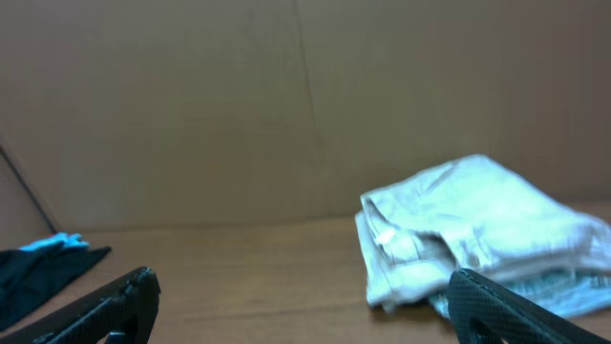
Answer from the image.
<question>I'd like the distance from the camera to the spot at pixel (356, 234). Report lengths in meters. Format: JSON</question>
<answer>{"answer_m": 0.593}</answer>
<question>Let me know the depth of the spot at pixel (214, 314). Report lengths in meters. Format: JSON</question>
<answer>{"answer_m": 0.453}</answer>
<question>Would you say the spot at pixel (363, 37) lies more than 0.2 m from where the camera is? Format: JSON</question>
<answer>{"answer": true}</answer>
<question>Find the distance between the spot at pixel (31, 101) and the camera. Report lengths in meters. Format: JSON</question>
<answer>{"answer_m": 0.729}</answer>
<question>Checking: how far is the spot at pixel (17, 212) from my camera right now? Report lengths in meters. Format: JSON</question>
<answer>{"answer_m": 0.889}</answer>
